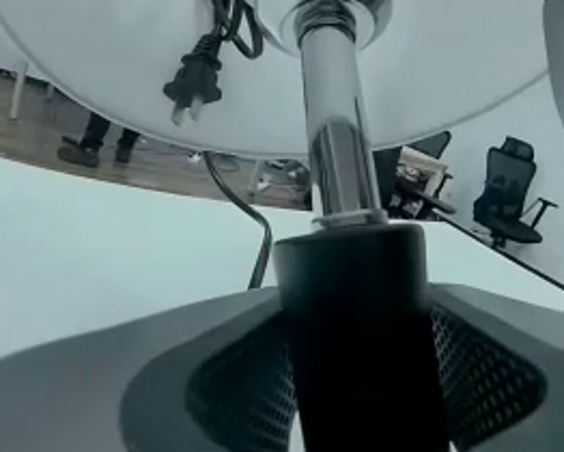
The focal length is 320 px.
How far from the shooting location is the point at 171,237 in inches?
13.14

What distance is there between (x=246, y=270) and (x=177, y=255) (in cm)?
6.4

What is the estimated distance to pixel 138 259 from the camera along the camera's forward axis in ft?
0.941

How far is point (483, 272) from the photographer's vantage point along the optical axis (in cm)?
45.5

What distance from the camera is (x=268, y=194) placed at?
2.883m

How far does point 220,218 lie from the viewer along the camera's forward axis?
1.333ft

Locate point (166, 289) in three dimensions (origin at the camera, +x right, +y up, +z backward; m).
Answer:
(-0.089, -0.051, -0.266)

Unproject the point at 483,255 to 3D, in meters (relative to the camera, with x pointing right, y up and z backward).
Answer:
(0.347, -0.070, -0.521)

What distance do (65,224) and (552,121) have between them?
11.444 feet

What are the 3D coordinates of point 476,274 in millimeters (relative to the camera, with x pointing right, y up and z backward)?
(280, -87, -441)

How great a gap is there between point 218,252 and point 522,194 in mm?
3126

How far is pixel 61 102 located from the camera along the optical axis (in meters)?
3.060

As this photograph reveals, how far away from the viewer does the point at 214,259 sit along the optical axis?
0.324 meters

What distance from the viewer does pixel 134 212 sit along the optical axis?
0.350 metres

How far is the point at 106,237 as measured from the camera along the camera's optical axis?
294mm
